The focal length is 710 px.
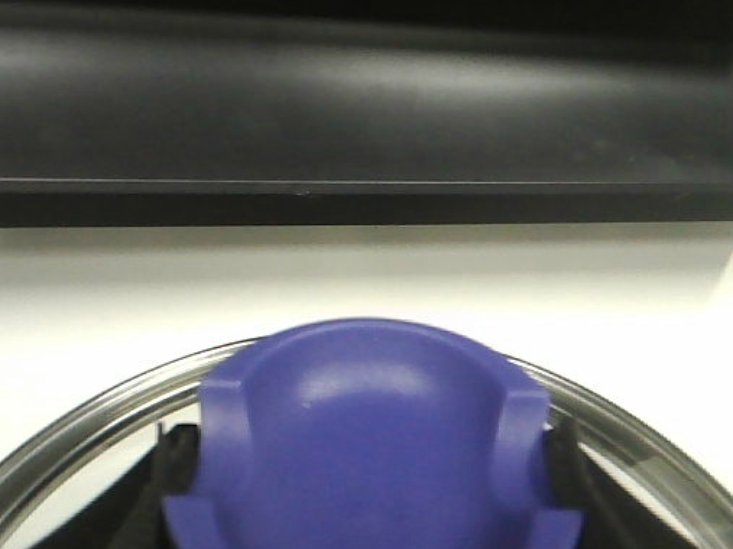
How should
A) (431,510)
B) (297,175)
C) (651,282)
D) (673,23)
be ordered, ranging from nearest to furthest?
(431,510)
(297,175)
(673,23)
(651,282)

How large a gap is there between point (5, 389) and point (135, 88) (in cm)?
18.3

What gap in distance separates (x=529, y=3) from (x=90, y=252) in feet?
0.898

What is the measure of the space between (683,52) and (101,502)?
0.427m

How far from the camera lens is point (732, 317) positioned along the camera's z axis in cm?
49.7

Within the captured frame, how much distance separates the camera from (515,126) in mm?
383

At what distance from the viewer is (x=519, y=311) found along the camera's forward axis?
459 mm

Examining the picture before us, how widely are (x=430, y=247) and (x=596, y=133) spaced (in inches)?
4.53

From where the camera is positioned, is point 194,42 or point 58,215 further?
point 194,42

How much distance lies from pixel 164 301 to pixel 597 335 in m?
0.279

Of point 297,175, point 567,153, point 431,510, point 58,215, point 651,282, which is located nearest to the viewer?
point 431,510

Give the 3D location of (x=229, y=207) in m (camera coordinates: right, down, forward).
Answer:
(-0.064, -0.031, 0.332)

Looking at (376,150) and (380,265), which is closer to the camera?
(376,150)

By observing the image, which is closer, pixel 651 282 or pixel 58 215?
pixel 58 215

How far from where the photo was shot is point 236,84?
1.143ft

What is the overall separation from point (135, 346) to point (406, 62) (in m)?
0.216

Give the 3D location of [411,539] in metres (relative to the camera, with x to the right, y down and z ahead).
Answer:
(0.007, 0.040, 0.108)

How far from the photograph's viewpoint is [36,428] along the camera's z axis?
1.316 ft

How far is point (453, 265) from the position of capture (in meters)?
0.442

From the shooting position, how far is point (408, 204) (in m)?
0.352

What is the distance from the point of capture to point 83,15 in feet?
1.093

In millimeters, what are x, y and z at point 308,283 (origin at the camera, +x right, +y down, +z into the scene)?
(-34, 6, 422)

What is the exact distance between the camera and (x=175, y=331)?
408 millimetres
